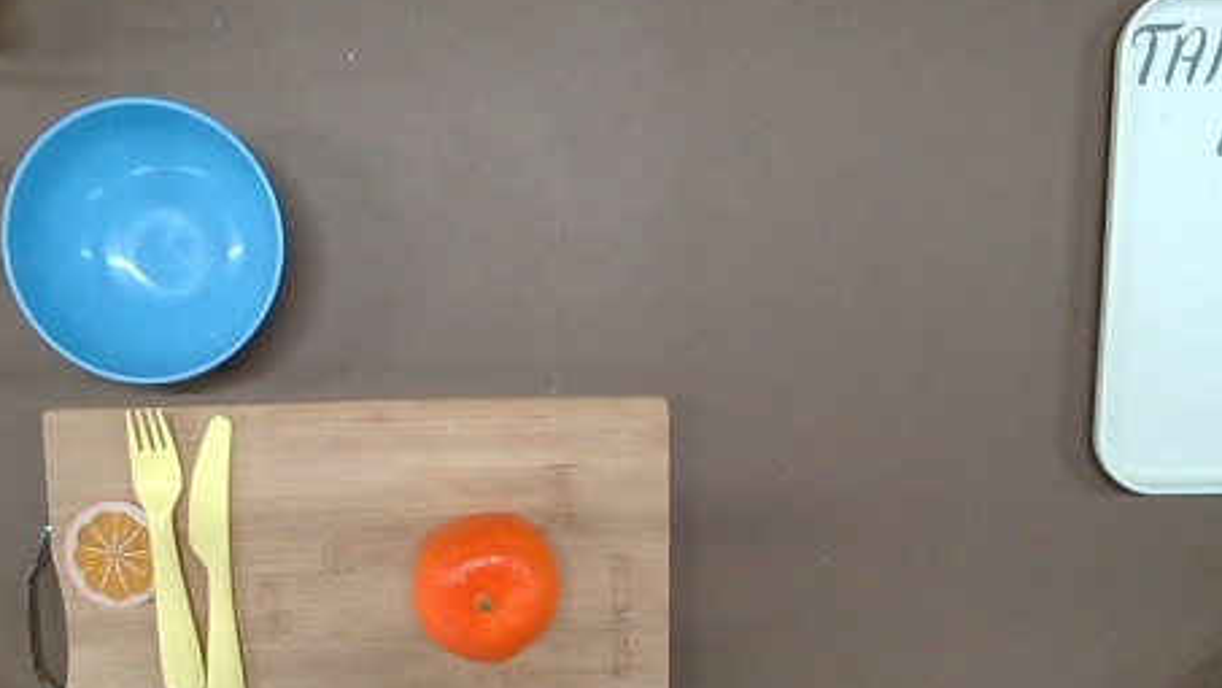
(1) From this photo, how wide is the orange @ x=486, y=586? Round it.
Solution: Approx. 7 centimetres
